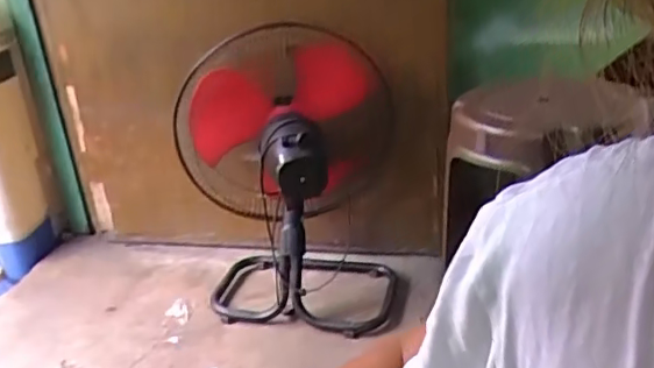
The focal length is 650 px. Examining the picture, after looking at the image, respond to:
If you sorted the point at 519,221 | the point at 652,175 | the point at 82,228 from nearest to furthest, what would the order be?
the point at 652,175, the point at 519,221, the point at 82,228

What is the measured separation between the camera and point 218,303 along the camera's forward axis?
142.2cm

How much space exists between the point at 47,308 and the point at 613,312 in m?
1.416

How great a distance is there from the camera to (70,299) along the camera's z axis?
57.71 inches

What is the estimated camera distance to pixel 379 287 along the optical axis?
1.492 m

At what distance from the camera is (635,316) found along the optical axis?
219 mm

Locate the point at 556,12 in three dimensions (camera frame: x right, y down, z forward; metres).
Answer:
(0.432, -0.323, 1.225)

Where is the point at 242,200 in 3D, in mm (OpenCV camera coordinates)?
(-183, 37, 1415)

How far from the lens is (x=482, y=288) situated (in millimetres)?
272

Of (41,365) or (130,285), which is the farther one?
(130,285)

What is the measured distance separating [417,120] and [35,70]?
0.837m

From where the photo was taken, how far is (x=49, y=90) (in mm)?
1433

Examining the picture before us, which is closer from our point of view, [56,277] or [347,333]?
[347,333]

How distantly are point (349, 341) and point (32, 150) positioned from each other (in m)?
0.870

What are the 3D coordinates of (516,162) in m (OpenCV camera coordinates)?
(0.306, -0.035, 1.054)

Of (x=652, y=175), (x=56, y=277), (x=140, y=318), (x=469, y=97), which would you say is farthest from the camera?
(x=56, y=277)

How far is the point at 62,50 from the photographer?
1362 mm

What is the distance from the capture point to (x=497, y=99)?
1.149 metres

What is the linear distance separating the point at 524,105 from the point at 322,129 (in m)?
0.370

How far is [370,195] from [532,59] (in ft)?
1.684

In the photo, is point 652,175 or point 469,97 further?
point 469,97

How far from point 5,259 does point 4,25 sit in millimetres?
624

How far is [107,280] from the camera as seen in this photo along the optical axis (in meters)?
1.559
